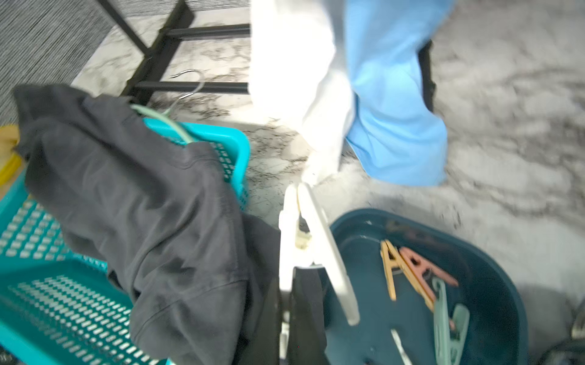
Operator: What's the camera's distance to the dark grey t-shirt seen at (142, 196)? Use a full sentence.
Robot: The range from the camera to the dark grey t-shirt seen at (142, 196) is 0.228m.
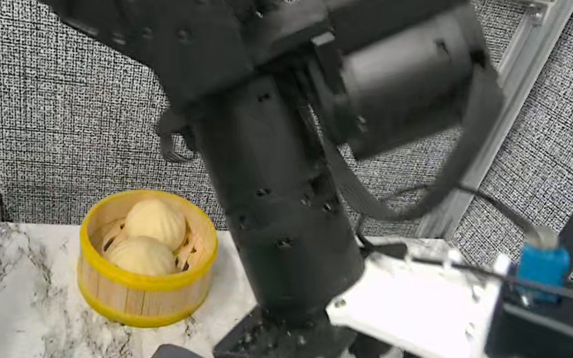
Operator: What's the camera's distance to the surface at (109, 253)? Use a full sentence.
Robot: The range from the camera to the surface at (109, 253) is 0.523m.
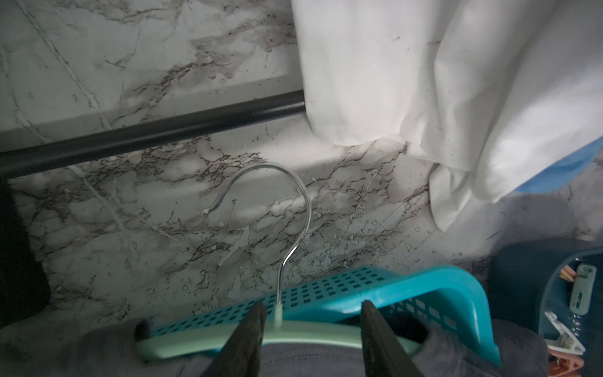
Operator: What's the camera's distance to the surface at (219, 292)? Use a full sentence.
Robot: The range from the camera to the surface at (219, 292) is 0.216m.
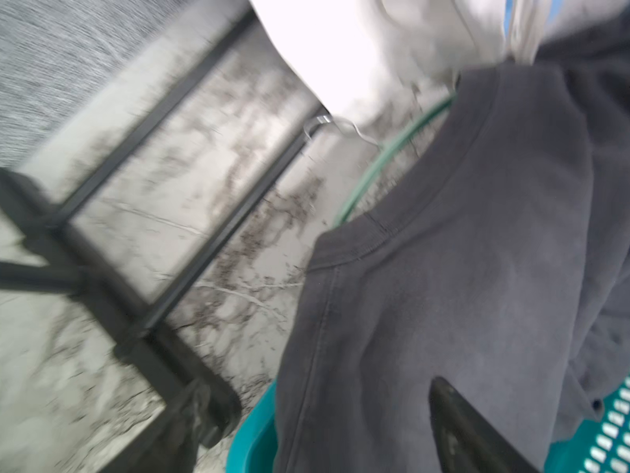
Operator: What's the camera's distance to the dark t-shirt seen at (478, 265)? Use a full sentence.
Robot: The range from the camera to the dark t-shirt seen at (478, 265) is 0.146m.
